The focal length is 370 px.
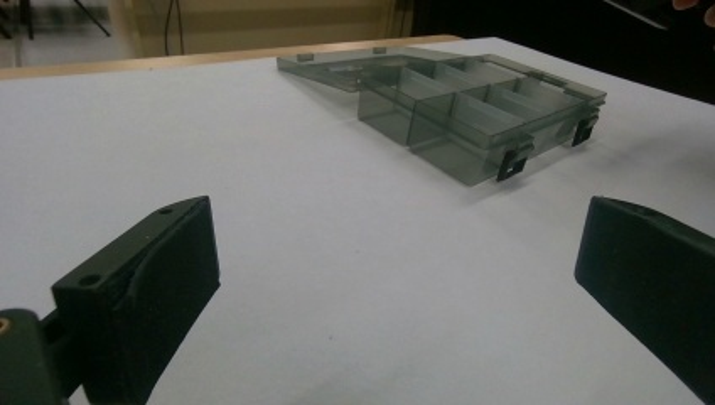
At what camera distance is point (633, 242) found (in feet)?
0.250

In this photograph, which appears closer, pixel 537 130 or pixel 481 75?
pixel 537 130

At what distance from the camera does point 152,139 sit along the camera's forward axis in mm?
259

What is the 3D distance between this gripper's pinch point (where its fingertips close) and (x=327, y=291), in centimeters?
7.5

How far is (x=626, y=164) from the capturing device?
1.045 feet

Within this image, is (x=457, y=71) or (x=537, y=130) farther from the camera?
(x=457, y=71)

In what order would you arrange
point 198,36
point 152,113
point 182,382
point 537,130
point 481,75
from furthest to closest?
point 198,36 > point 481,75 > point 152,113 > point 537,130 > point 182,382

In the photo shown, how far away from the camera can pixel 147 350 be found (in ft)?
0.217

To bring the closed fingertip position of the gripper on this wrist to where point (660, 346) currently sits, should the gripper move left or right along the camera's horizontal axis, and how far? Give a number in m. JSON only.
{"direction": "right", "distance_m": 0.050}

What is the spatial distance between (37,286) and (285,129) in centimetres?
18.8

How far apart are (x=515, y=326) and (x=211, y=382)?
0.426 ft

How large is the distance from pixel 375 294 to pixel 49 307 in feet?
0.440

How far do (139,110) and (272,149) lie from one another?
0.395ft

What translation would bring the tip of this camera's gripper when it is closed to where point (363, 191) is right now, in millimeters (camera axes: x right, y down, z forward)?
(-6, -9, 127)

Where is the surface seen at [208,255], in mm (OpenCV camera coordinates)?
(-36, 13, 87)

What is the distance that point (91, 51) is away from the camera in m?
2.316

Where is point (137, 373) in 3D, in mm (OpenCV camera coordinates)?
(-38, 30, 63)

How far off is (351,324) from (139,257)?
0.354ft

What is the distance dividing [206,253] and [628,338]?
0.617 feet

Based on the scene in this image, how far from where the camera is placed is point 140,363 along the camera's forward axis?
0.210 feet

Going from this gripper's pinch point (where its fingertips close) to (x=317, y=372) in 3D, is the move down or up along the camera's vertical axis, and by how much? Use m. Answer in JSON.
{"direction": "down", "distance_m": 0.062}

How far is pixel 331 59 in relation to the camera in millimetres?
445

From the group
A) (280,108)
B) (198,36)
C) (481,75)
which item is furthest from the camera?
(198,36)

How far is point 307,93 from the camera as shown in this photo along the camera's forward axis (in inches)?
14.17

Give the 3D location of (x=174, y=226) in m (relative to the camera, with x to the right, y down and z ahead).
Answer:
(-0.038, 0.005, 0.076)

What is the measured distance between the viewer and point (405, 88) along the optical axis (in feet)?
1.073

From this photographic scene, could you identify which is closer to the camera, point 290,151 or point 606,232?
point 606,232
